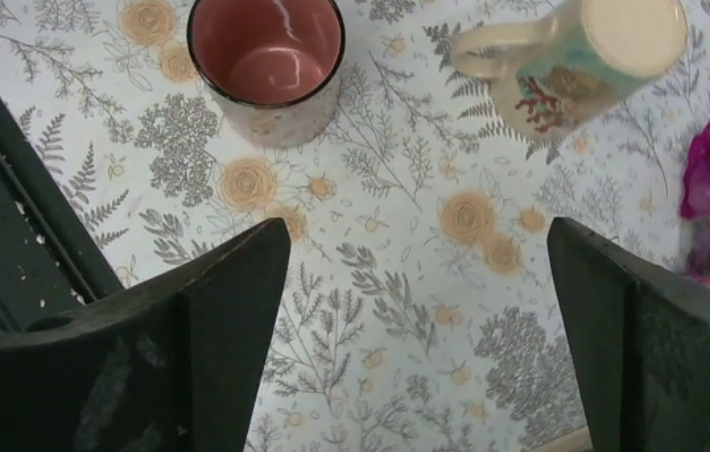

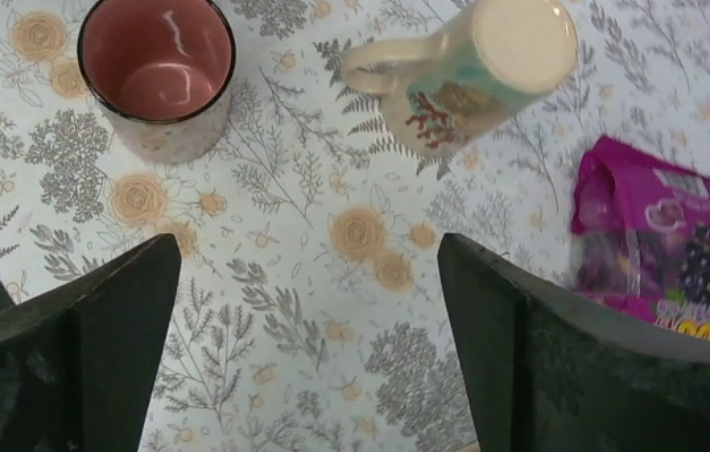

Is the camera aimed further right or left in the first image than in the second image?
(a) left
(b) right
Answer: (a) left
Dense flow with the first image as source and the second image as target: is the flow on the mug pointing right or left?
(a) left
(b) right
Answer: (a) left
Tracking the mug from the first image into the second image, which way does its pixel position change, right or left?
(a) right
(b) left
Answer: (b) left
